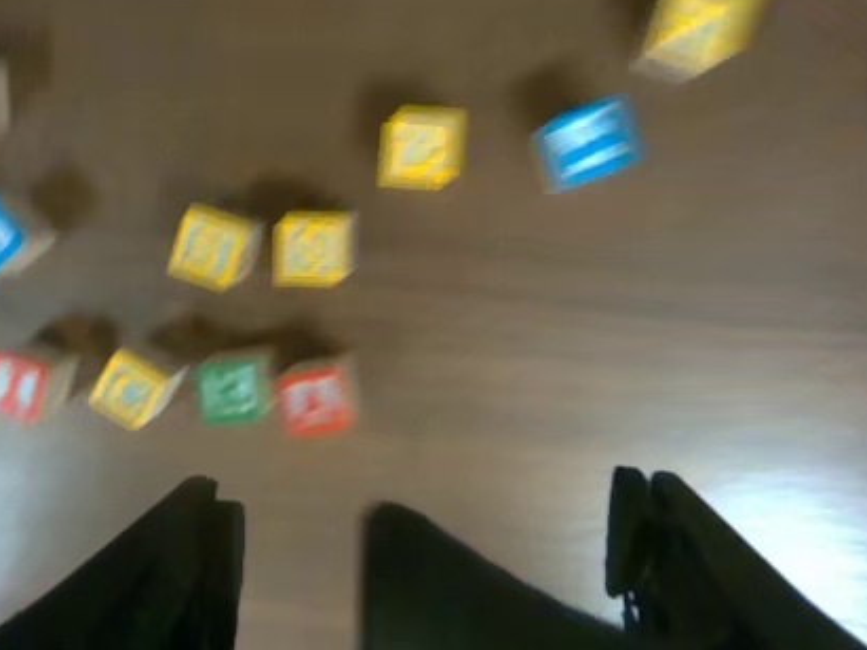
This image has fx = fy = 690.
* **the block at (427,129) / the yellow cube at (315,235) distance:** 3 inches
